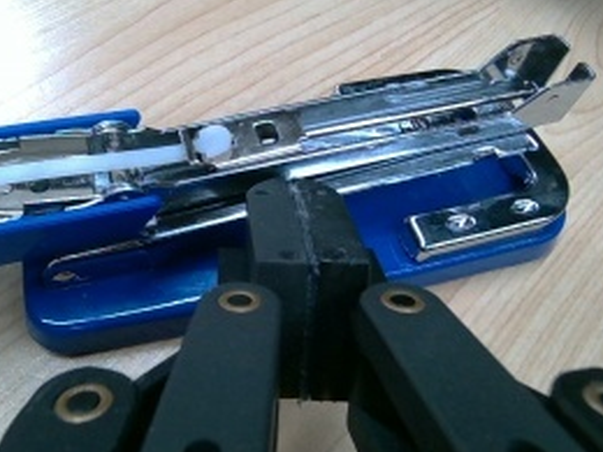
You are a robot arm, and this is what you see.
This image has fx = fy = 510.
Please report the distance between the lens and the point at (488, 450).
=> Somewhere near 5.0 cm.
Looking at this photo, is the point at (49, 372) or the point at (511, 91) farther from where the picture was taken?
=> The point at (511, 91), it's more distant.
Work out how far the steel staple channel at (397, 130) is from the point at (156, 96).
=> Looks like 7.7 cm.
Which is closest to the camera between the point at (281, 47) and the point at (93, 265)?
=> The point at (93, 265) is closer to the camera.
